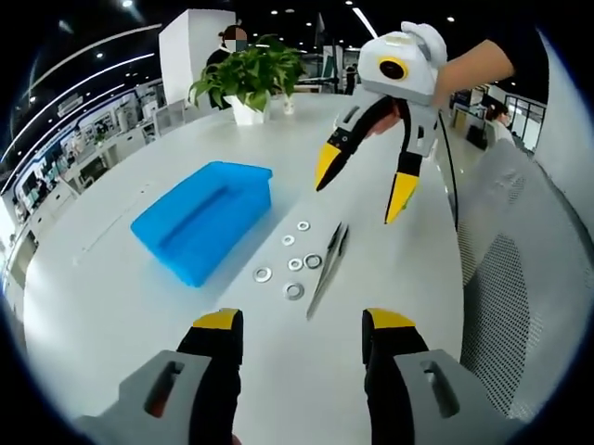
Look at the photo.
Measured point to point, the surface at 170,283 and the surface at 406,117 are 31 centimetres apart.
The distance from the camera to the surface at 406,117 is 16 centimetres.
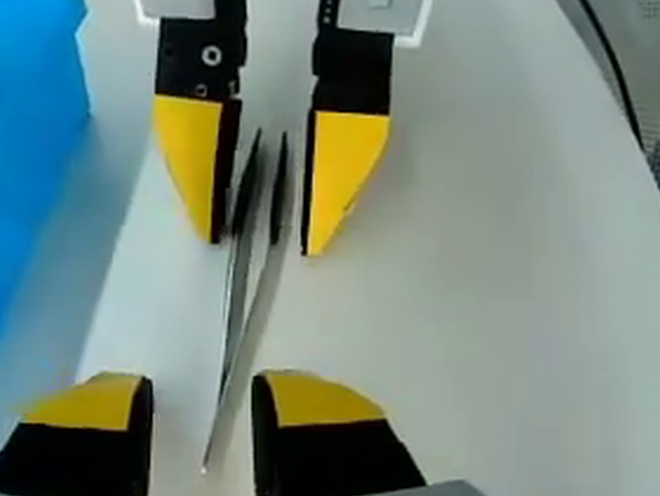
Measured point to point, the surface at 564,389 and the surface at 569,88 are 16 centimetres apart.
The distance from the camera to the surface at 184,283 is 15 centimetres.
